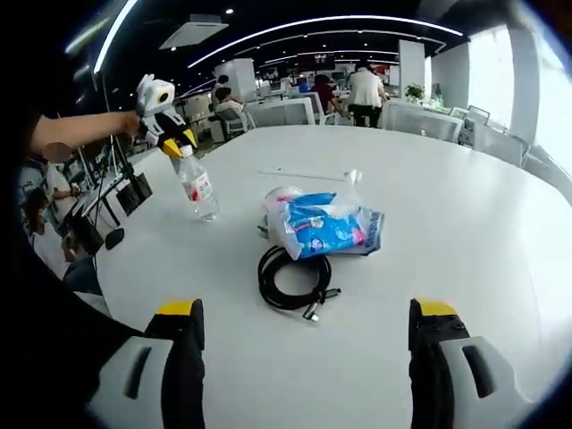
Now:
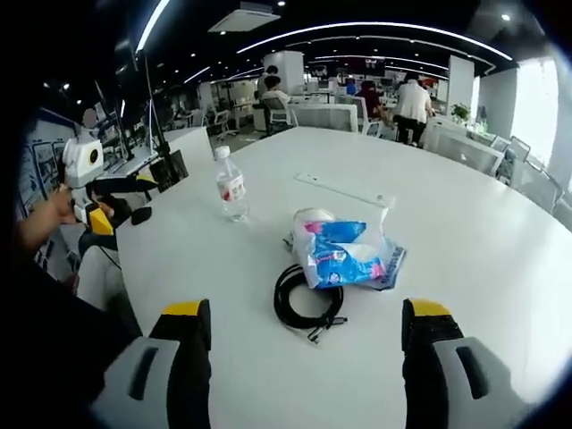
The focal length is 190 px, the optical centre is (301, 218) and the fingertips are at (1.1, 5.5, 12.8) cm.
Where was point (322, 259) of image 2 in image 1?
[300, 227]
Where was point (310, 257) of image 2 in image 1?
[287, 225]
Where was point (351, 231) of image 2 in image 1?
[324, 198]
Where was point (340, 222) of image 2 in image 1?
[310, 195]
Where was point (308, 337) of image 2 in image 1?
[304, 316]
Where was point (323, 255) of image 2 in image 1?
[300, 223]
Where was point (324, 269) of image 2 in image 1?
[304, 236]
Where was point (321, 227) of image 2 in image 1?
[292, 198]
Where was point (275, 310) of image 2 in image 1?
[262, 295]
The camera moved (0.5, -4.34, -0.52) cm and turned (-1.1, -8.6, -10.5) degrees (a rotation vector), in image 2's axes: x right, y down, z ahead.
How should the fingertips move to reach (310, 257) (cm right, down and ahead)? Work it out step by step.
Same point in image 1: (287, 225)
Lens distortion: small
Corrected for the turn = (287, 225) rotated by (1.1, 8.6, 10.5) degrees = (315, 221)
Parallax in y = 221 - 257 = -36 px
Pixels from centre = 221 - 218 = 3 px
Depth = (focal length * move down - pixels from centre * move ahead) / parallax = (190 * (-4.34) - 3 * (-0.52)) / (-36) = (-824.6 - (-1.56)) / (-36) = -823.04 / (-36) = 22.9 cm
Right of the camera ~ 1.1 cm
Down from the camera ~ 4.9 cm
Offset = (right, down, depth) - fingertips = (1.1, 4.9, 22.9) - (1.1, 5.5, 12.8) = (0.0, -0.6, 10.1) cm
If I closed now, would that point be between the fingertips? no
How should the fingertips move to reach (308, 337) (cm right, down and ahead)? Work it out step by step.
Same point in image 1: (304, 316)
Lens distortion: too large to triangulate
Estimated depth ~ 22.5 cm
Right of the camera ~ 0.9 cm
Down from the camera ~ 16.4 cm
Offset = (right, down, depth) - fingertips = (0.9, 16.4, 22.5) - (1.1, 5.5, 12.8) = (-0.2, 10.9, 9.7) cm
If I closed now, would that point be between the fingertips? no
